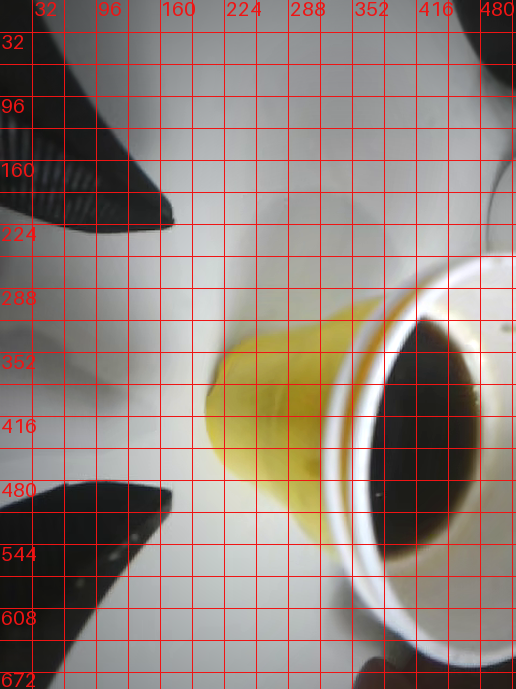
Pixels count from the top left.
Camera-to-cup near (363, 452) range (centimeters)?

8.3

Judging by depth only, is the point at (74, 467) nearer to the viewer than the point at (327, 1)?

Yes.

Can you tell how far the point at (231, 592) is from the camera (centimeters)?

15.3

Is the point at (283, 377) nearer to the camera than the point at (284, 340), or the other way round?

point at (283, 377)

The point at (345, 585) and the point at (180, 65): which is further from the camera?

point at (345, 585)

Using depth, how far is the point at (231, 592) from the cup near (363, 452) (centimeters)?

9.3

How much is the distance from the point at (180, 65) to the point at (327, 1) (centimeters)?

6.2

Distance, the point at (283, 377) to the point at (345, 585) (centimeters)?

9.9

